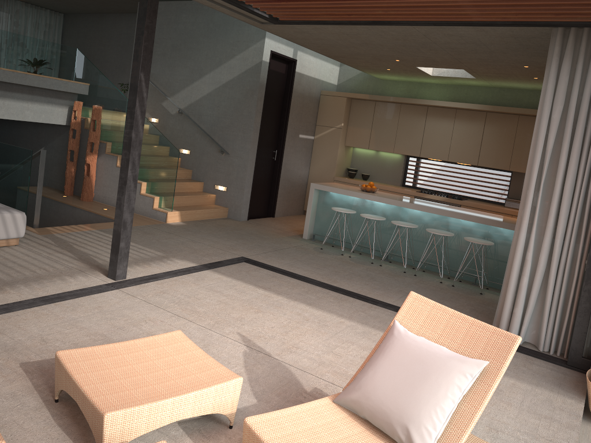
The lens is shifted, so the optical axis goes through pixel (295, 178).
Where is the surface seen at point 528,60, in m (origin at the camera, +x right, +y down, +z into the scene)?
(2.92, -1.48, 6.38)

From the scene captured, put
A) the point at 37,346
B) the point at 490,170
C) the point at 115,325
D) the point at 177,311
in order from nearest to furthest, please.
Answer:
the point at 37,346 → the point at 115,325 → the point at 177,311 → the point at 490,170

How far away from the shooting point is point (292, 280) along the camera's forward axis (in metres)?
5.80

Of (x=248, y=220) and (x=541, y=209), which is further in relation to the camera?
(x=248, y=220)

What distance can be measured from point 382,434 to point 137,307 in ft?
8.43

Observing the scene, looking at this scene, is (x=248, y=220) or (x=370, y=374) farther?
(x=248, y=220)

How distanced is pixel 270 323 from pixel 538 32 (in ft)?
12.4

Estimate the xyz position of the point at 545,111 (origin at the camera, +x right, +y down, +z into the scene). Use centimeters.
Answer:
(229, -61, 466)

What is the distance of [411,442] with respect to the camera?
2.32m

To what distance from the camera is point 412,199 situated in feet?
25.5

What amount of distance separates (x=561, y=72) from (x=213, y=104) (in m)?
6.00

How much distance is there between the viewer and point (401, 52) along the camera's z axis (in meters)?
7.03

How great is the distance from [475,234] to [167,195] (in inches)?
179

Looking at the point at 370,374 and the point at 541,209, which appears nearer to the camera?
the point at 370,374

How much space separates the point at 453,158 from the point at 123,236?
623 centimetres

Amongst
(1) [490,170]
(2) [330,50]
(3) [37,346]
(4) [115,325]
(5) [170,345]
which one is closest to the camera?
(5) [170,345]

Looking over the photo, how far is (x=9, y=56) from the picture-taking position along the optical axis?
7.85 meters

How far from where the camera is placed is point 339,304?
518 centimetres

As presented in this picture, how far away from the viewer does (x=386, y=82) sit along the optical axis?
33.5 feet

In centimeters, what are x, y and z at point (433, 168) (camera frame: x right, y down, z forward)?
(266, -19, 986)

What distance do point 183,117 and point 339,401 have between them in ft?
25.0

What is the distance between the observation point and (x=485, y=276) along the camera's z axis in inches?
260

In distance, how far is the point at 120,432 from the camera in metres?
2.35
